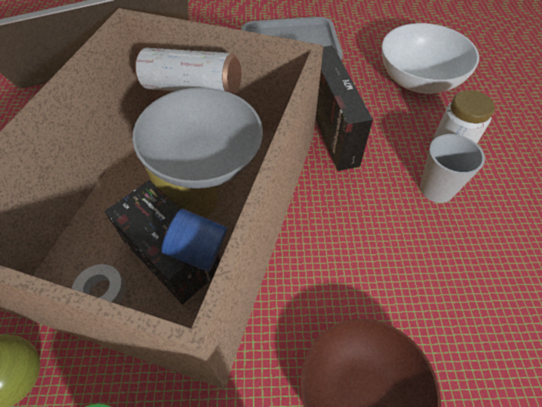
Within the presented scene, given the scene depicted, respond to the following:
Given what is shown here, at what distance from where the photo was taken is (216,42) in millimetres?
549

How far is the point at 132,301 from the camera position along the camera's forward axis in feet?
1.64

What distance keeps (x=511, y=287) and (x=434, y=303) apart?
0.10 metres

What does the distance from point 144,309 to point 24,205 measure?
18.9 cm

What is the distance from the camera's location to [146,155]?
0.46 m

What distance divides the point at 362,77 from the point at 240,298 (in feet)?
1.68

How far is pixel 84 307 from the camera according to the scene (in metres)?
0.32

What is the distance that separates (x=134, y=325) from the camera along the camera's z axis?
31.4 cm

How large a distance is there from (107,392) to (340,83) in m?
0.49

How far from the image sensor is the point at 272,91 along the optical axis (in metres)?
0.59

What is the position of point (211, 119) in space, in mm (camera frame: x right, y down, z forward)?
(-77, -108, 514)

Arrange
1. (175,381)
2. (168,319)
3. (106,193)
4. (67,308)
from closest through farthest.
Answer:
(67,308), (175,381), (168,319), (106,193)

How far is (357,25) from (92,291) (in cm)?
71.1

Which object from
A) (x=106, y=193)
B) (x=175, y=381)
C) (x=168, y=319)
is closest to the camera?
(x=175, y=381)

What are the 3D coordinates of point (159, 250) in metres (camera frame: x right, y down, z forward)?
(-0.126, 0.053, 0.450)

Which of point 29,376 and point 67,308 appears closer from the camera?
point 67,308

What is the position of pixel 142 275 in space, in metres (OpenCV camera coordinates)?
(-0.167, 0.094, 0.518)

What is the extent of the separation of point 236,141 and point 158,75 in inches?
5.33

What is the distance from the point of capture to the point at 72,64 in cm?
49.8

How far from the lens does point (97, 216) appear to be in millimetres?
570

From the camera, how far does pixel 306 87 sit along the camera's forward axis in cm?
47.0

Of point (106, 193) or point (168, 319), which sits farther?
point (106, 193)
